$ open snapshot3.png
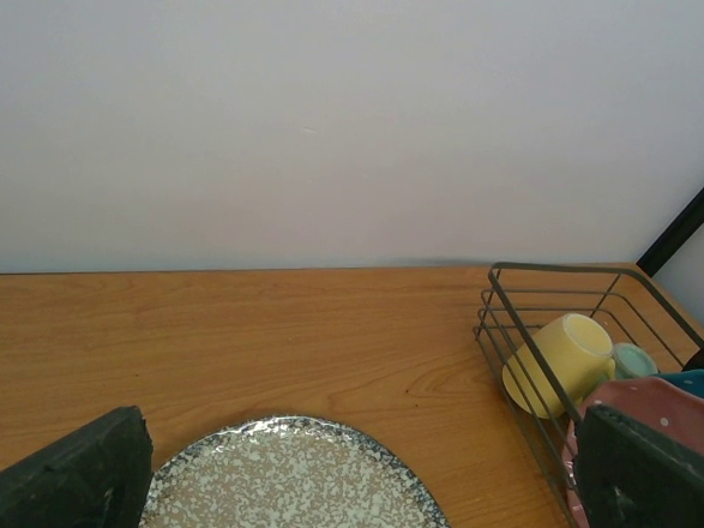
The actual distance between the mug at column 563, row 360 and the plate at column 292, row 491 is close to 288 mm.
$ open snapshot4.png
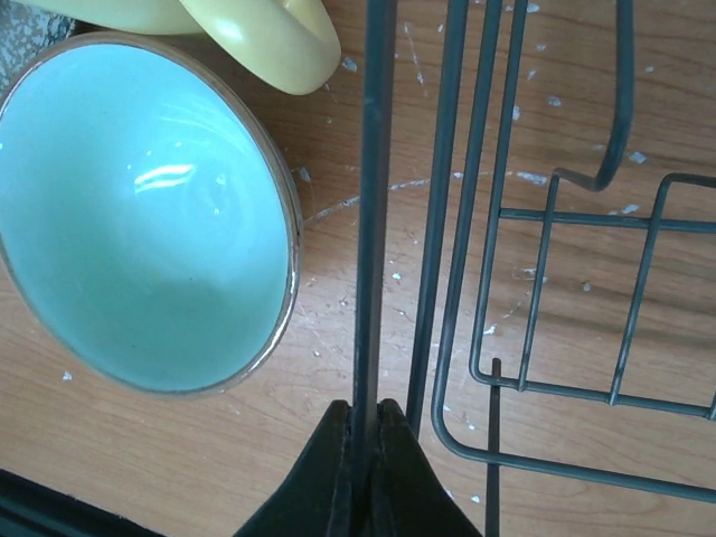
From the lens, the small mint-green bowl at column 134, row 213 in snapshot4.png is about 181 mm away.
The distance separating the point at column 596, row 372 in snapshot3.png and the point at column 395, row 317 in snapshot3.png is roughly 235 mm.
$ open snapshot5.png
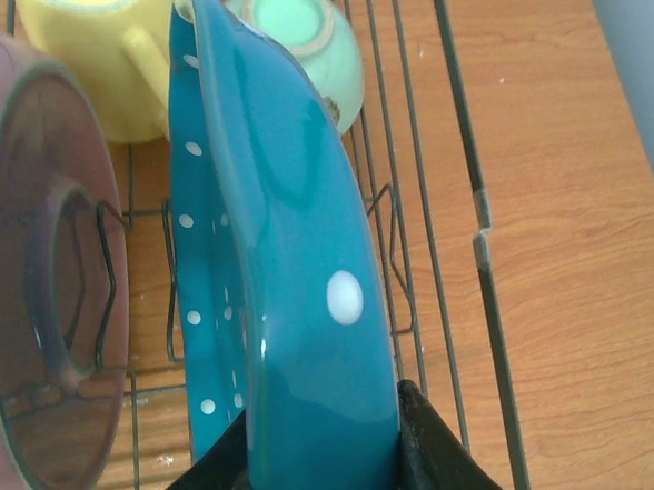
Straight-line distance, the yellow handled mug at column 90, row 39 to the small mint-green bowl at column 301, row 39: 111 mm.
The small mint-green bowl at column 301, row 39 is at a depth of 252 mm.
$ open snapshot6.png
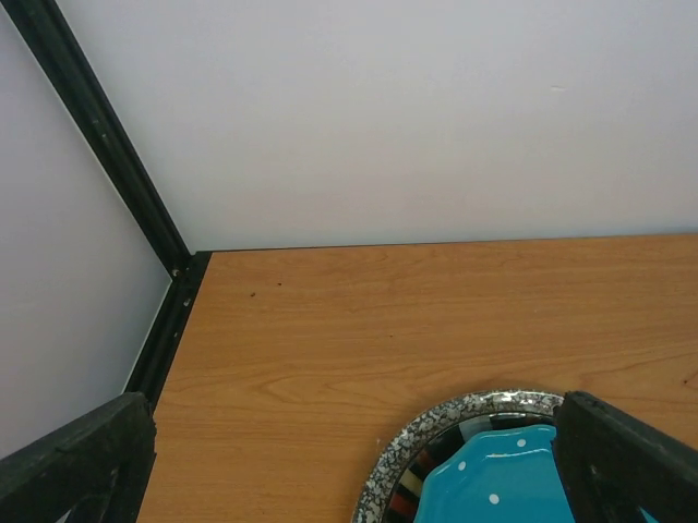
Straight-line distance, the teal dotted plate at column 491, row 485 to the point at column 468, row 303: 204 mm.
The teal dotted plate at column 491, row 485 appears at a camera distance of 316 mm.
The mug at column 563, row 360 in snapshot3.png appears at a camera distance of 467 mm.
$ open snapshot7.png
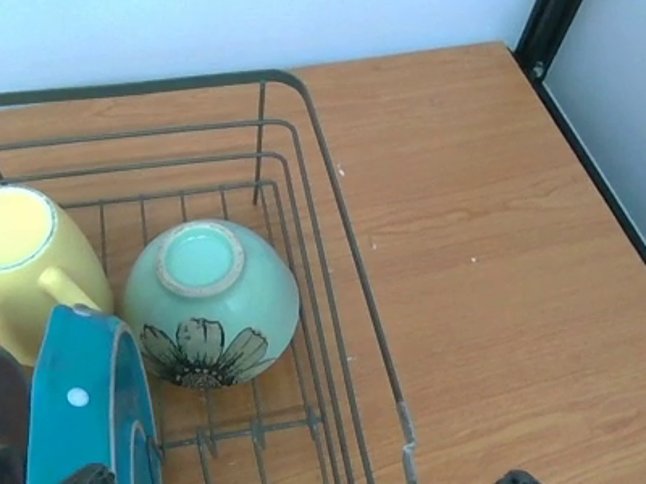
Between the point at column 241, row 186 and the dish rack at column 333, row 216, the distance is 79 mm.
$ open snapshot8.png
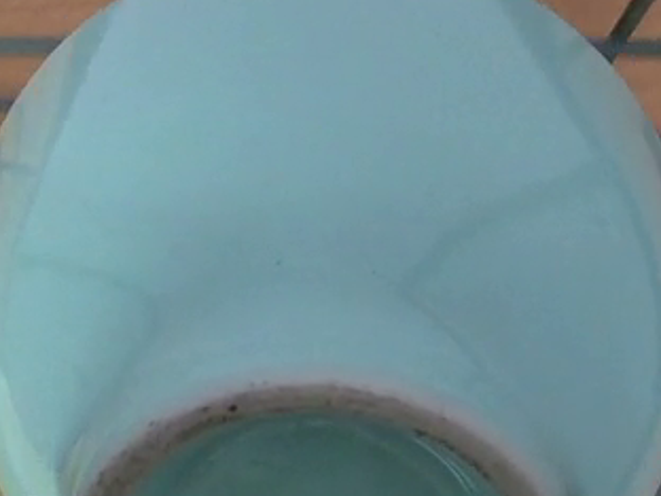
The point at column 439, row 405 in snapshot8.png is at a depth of 76 mm.
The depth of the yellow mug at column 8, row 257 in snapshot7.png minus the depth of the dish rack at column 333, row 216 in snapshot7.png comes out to -190 mm.
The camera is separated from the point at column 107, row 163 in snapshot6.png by 466 mm.
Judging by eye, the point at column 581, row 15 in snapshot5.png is 426 mm from the camera.
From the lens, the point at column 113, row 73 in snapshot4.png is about 135 mm away.
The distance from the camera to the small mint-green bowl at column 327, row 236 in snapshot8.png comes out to 88 mm.
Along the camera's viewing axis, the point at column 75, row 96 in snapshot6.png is 410 mm out.
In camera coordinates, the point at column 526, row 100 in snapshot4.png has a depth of 154 mm.
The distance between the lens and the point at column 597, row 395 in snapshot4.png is 175 mm.
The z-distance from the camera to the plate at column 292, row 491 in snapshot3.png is 392 mm.
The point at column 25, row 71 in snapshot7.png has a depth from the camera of 534 mm.
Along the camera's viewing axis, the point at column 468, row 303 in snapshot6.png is 478 mm out.
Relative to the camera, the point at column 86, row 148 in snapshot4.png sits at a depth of 160 mm.
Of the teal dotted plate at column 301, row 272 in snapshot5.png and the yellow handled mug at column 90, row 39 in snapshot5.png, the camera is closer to the teal dotted plate.
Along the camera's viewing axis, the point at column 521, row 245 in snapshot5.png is 348 mm out.
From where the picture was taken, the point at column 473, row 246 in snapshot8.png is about 91 mm away.
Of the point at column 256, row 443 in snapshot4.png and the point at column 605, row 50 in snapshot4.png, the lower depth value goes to the point at column 605, row 50 in snapshot4.png.
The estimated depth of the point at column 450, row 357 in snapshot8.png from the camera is 84 mm.
